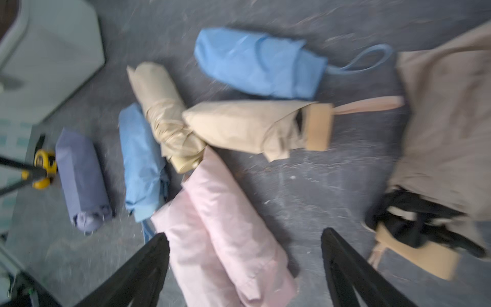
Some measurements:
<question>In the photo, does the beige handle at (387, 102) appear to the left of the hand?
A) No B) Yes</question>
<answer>A</answer>
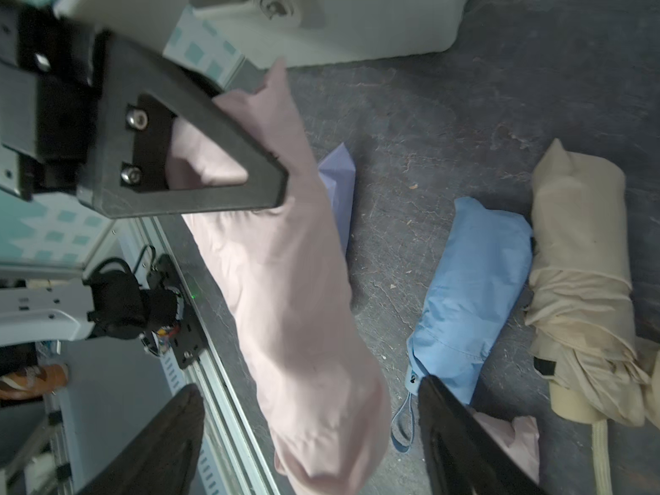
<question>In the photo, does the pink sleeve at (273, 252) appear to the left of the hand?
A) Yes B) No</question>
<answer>A</answer>
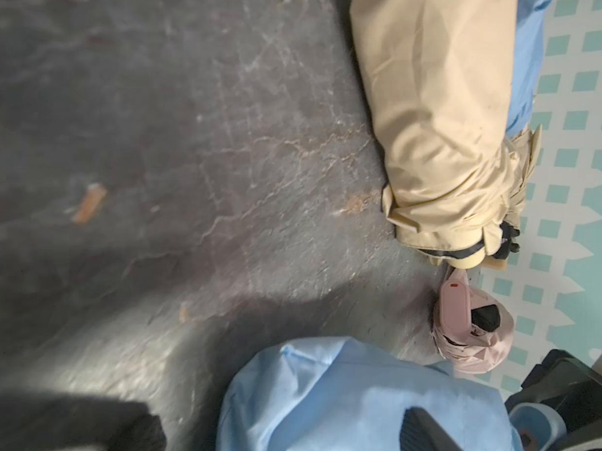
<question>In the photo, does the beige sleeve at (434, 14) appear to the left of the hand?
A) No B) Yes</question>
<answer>A</answer>
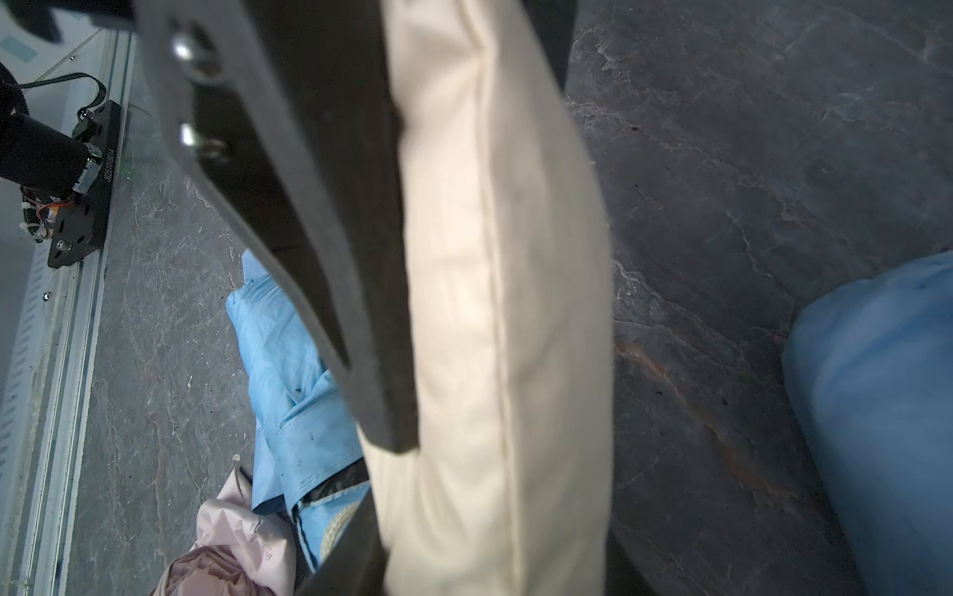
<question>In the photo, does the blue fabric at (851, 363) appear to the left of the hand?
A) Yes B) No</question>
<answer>B</answer>
